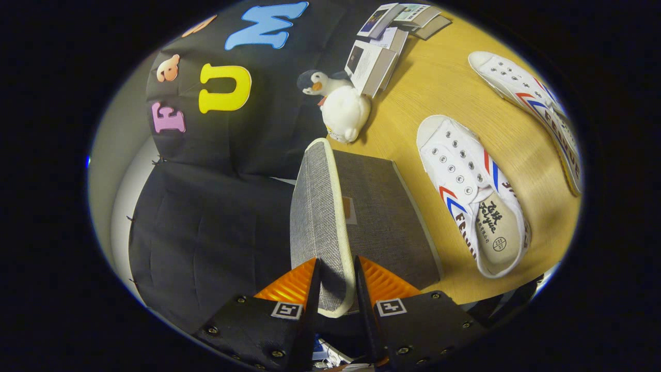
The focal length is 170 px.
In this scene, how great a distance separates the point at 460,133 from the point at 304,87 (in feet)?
1.605

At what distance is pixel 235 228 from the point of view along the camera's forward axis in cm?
82.0

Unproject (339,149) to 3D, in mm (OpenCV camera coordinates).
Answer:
(18, -191, 630)

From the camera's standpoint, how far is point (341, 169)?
241 millimetres

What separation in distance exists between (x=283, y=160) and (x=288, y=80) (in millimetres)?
574

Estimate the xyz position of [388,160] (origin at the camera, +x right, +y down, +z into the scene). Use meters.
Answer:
(0.106, -0.073, 0.323)

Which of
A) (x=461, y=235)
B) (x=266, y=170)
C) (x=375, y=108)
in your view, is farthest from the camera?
(x=266, y=170)

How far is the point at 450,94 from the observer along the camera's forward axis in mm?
186

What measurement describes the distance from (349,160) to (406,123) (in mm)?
168

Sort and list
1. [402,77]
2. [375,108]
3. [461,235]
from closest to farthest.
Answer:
[461,235], [402,77], [375,108]

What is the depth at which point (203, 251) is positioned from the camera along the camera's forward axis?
640 mm

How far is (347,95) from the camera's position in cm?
37.7

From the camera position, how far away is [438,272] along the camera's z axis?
19.1 cm

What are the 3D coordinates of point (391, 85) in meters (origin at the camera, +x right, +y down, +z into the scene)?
(0.140, -0.306, 0.325)

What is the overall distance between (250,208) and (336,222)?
0.938m

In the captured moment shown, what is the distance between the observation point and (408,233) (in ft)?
0.704

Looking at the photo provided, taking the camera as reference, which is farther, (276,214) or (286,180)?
(286,180)

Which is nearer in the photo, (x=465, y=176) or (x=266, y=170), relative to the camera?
(x=465, y=176)

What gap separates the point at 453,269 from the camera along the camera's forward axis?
18.2 centimetres

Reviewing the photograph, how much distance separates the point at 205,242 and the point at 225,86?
0.918m

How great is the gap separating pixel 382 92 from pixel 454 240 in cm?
41.9

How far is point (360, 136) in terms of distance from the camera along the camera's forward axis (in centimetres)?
47.9

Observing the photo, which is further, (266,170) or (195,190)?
(266,170)
